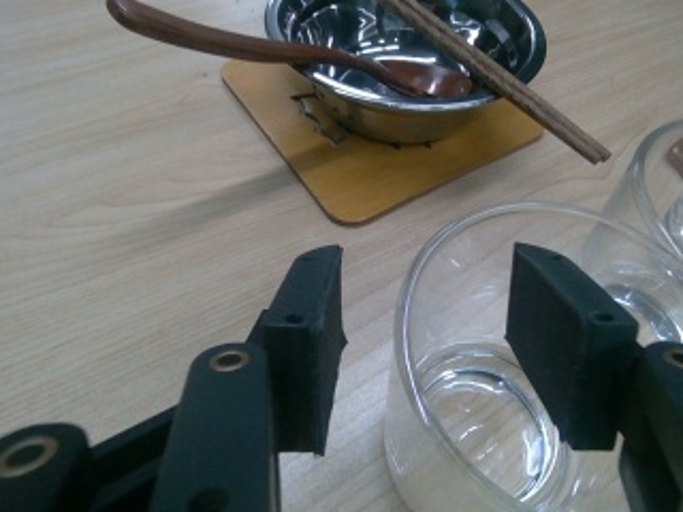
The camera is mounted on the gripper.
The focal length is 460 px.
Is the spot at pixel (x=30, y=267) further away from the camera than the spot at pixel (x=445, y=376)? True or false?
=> true
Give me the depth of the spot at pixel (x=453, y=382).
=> about 17.0 cm
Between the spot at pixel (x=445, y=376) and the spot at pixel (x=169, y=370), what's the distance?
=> about 10.1 cm
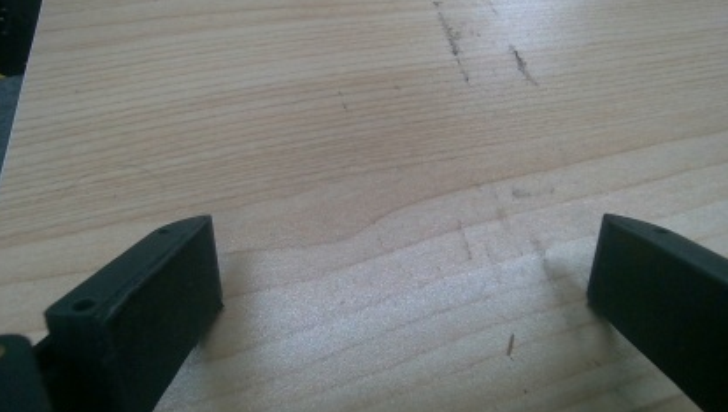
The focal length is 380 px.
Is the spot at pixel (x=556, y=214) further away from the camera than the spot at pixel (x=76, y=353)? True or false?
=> true
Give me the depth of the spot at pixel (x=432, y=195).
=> about 11.1 cm
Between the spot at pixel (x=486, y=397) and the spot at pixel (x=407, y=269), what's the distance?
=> about 3.5 cm
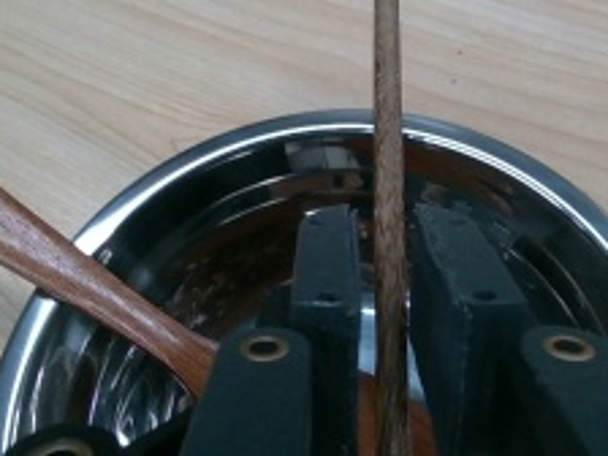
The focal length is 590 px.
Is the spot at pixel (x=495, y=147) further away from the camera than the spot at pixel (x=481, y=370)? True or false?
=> true
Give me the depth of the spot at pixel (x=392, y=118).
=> about 11.6 cm
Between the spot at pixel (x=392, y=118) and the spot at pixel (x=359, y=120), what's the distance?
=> about 2.5 cm
